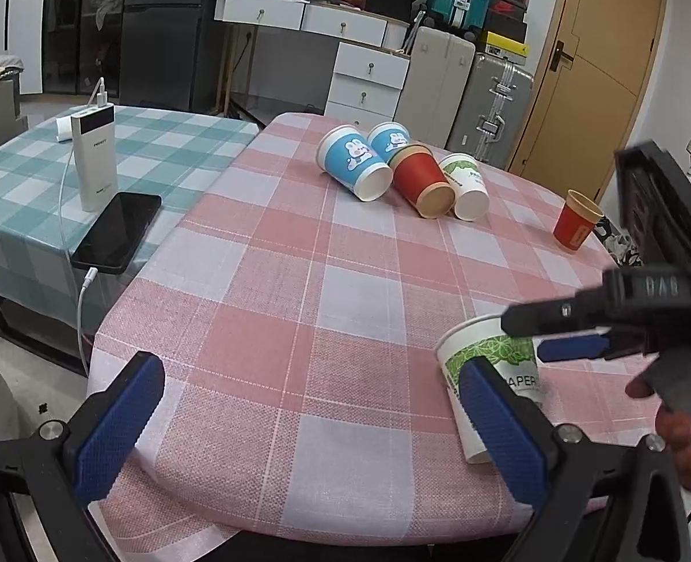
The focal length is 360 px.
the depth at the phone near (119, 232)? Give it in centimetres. Approximately 40.8 centimetres.
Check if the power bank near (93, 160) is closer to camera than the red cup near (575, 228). yes
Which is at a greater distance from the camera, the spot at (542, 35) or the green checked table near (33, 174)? That's the spot at (542, 35).
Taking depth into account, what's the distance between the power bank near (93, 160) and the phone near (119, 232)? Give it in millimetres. Close to 134 millimetres.
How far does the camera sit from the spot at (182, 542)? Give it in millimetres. It's 159 millimetres away.
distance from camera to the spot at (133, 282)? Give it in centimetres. Its depth is about 25.9 centimetres.
